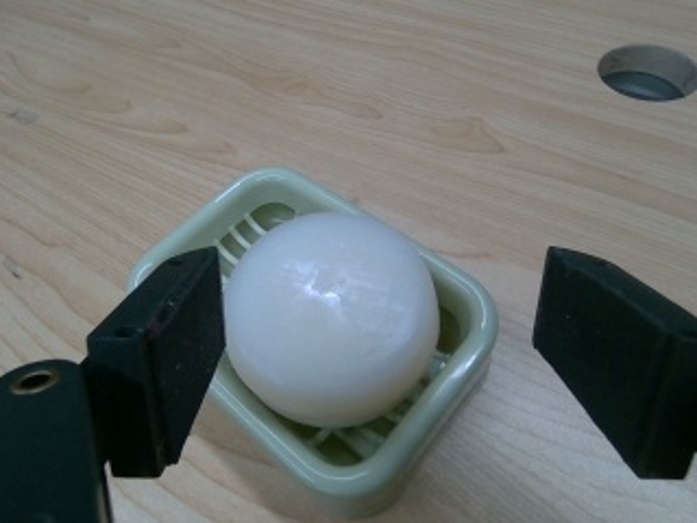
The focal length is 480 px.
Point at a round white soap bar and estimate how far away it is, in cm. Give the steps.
Pixel: (329, 303)
Edges: (331, 214), (331, 426)
Span in pixels = 426 - 214 = 212 px
Real span ≈ 6.5 cm
Distance from the camera = focal length * real span / span in pixels = 480 * 6.5 / 212 = 14.7 cm
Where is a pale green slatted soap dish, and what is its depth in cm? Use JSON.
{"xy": [362, 452], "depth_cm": 14.1}
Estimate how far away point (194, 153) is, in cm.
26.2
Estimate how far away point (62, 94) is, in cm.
31.2
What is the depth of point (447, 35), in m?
0.29
